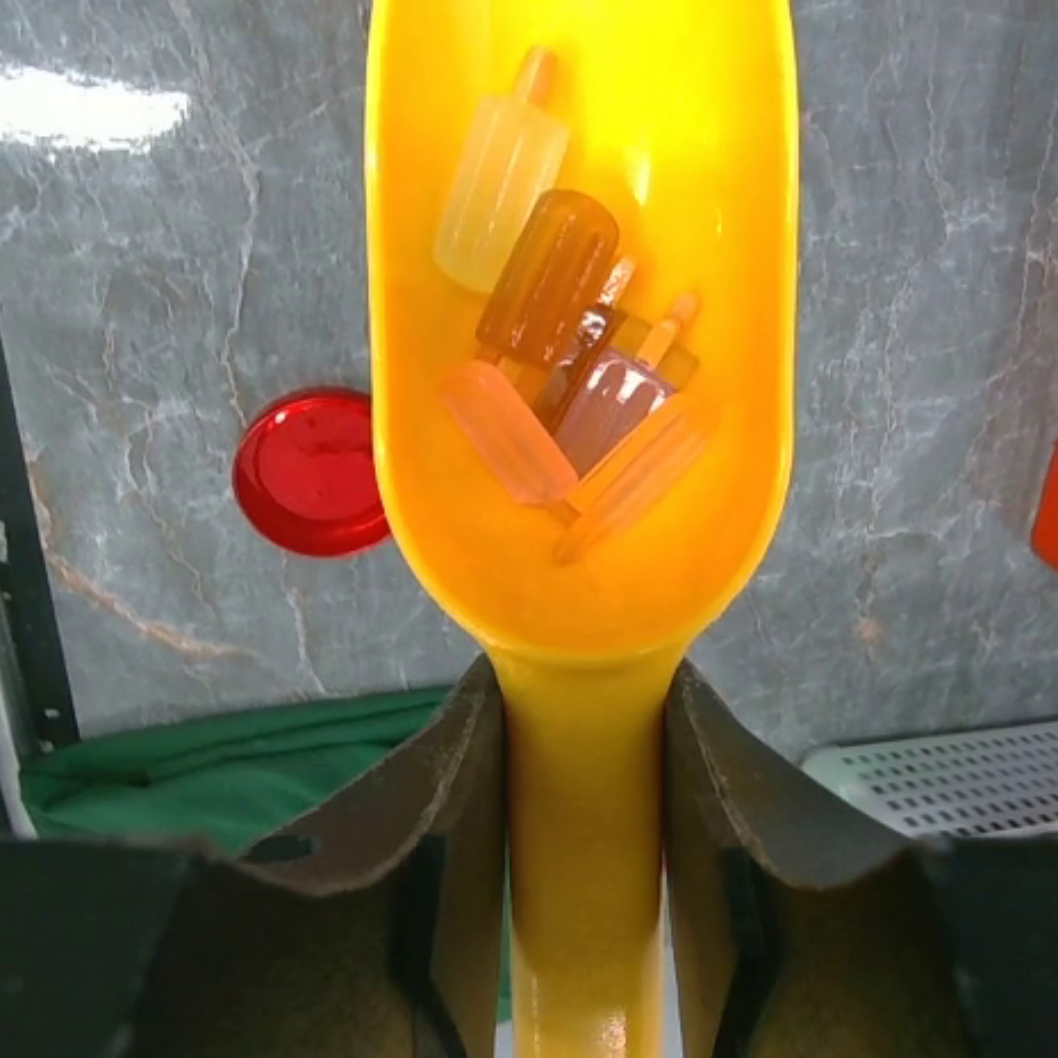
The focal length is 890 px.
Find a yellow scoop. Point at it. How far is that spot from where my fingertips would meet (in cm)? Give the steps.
Where the fingertips would meet: at (587, 673), depth ≈ 14.9 cm
Yellow scoop: at (672, 89), depth ≈ 13.1 cm
Forward = object depth - fingertip depth = 13.1 - 14.9 = -1.8 cm
Right of the fingertips ≈ 1.3 cm
Down from the fingertips ≈ -8.9 cm
Distance = sqrt(forward^2 + right^2 + down^2) = sqrt((-1.8)^2 + 1.3^2 + (-8.9)^2) = 9.2 cm
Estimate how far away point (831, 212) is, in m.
0.325
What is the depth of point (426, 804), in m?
0.086
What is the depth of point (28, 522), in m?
0.308
